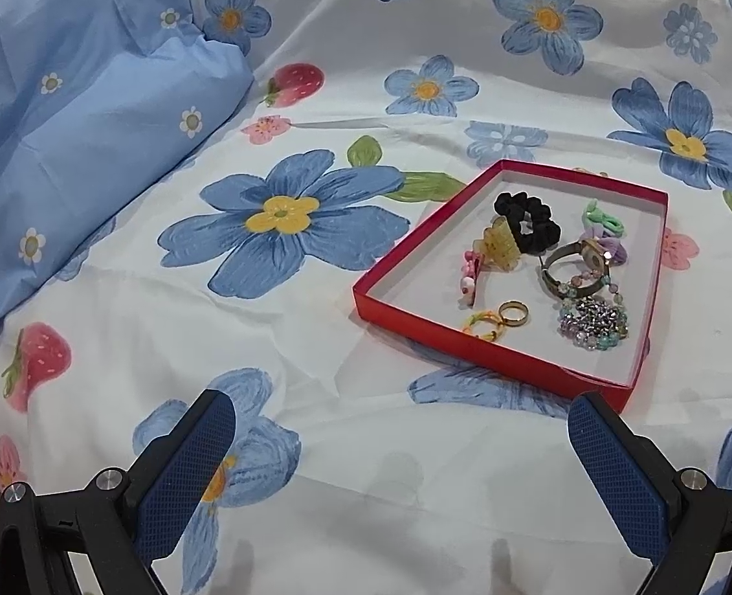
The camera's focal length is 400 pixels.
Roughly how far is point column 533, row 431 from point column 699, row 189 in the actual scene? 0.441 metres
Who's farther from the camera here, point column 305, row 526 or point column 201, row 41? point column 201, row 41
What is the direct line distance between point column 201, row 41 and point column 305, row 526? 0.806 metres
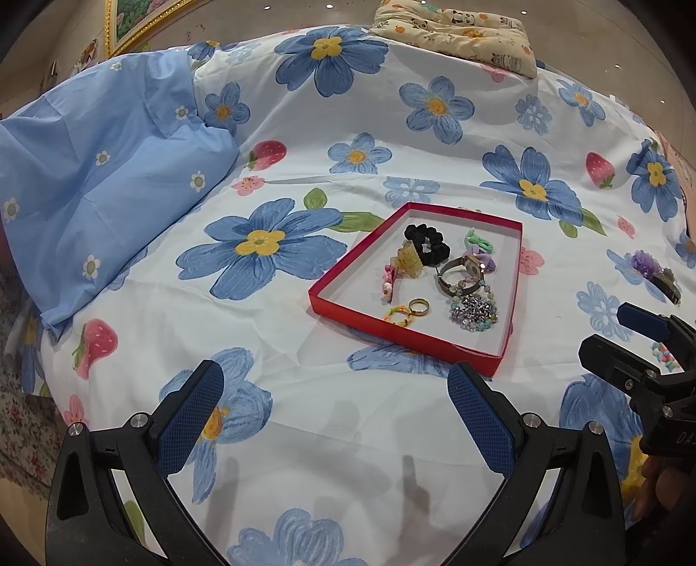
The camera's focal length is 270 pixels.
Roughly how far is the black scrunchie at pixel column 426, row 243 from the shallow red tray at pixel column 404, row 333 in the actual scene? 0.194 metres
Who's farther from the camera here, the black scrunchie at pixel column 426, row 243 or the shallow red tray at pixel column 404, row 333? the black scrunchie
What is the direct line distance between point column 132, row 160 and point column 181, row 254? 0.364 metres
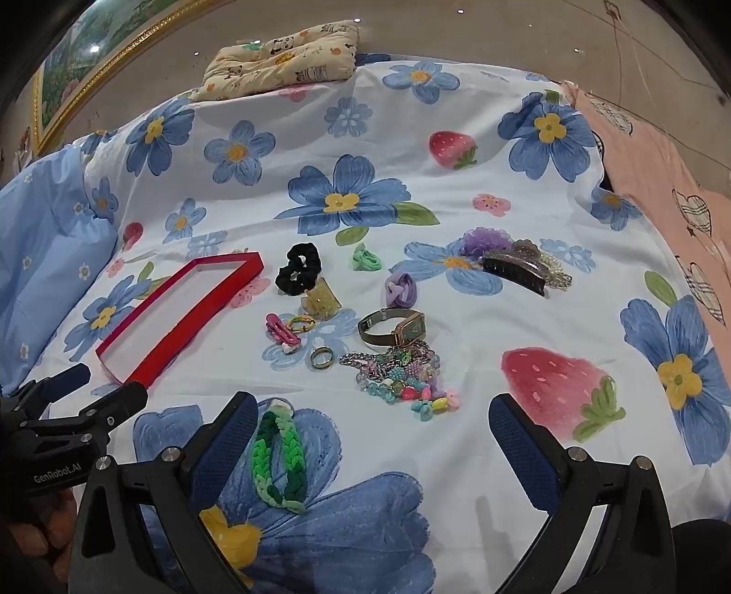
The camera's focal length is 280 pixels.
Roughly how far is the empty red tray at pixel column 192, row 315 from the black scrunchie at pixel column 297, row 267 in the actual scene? 0.159 metres
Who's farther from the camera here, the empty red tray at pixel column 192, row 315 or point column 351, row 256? point column 351, row 256
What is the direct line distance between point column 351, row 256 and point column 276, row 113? 0.451 metres
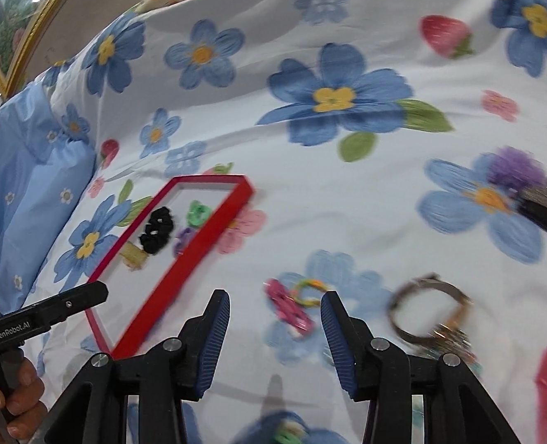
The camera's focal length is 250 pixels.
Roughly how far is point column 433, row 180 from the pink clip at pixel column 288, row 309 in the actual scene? 0.214 metres
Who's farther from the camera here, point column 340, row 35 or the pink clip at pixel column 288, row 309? point column 340, row 35
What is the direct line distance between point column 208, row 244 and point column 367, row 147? 0.242 metres
